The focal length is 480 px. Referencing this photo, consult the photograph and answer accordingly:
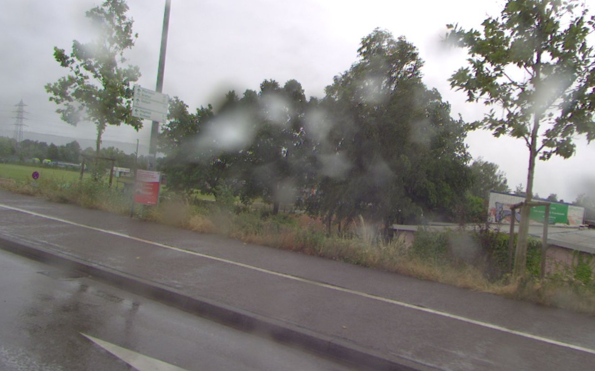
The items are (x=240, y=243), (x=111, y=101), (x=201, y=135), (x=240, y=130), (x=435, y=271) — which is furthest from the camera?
(x=201, y=135)

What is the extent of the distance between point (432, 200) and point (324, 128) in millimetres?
17546

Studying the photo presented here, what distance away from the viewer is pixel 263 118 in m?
45.7

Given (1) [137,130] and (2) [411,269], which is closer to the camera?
(2) [411,269]

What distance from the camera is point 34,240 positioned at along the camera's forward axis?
882 centimetres

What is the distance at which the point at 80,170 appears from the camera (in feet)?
52.8

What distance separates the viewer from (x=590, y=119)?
26.6 ft

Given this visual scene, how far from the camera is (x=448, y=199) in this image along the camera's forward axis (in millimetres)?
49310

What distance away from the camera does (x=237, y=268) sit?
7806 mm

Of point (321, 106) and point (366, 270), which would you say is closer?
point (366, 270)

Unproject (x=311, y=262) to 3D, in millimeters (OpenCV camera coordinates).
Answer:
(271, 1399, 8942)

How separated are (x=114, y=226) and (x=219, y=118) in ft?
123

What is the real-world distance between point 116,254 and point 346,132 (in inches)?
1170

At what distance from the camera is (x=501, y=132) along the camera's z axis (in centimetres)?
893

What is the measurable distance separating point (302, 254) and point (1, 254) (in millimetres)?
5177

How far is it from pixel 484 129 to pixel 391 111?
3087 centimetres

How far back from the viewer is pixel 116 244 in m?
8.95

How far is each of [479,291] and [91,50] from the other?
45.0 feet

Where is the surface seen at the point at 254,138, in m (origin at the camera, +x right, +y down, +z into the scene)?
(-3.81, -4.08, 43.93)

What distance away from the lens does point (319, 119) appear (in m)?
37.6

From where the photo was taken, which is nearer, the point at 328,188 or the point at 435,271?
the point at 435,271

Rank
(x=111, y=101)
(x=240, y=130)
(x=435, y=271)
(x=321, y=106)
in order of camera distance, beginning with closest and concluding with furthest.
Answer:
(x=435, y=271), (x=111, y=101), (x=321, y=106), (x=240, y=130)

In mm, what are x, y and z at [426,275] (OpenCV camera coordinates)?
(2330, 1564, 8415)
